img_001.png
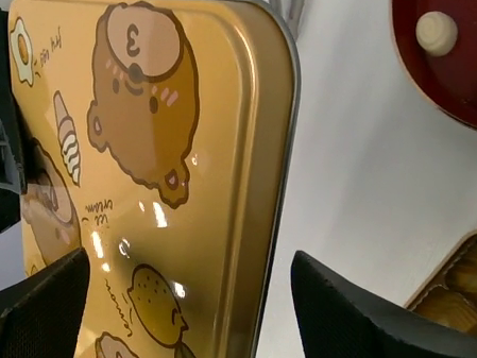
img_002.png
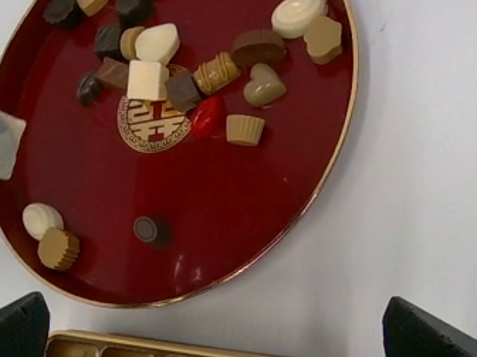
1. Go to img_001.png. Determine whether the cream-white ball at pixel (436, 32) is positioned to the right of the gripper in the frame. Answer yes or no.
yes
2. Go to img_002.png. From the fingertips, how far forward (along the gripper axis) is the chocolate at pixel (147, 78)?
~0.261 metres
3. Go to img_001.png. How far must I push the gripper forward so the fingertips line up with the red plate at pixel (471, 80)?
~0.184 metres
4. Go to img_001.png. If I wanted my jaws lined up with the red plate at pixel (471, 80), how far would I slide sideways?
right by 0.204 metres
